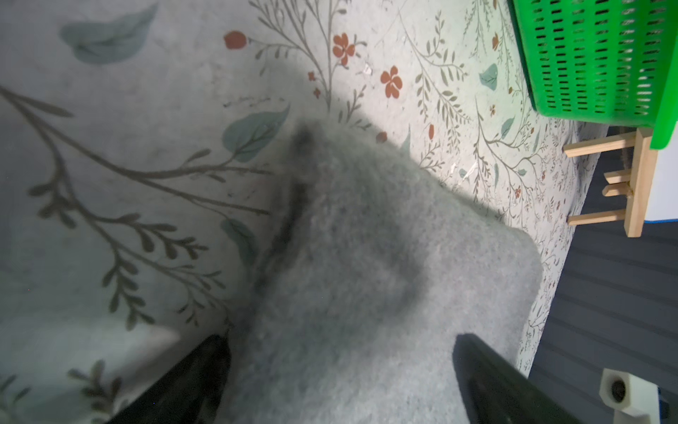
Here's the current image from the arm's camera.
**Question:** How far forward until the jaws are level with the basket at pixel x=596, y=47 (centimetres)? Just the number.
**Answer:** 14.5

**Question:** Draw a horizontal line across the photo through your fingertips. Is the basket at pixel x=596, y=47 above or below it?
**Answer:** above

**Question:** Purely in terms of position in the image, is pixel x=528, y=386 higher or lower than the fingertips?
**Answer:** lower

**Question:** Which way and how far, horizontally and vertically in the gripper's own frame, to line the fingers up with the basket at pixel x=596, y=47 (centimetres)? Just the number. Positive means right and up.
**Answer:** +19.1, +10.9

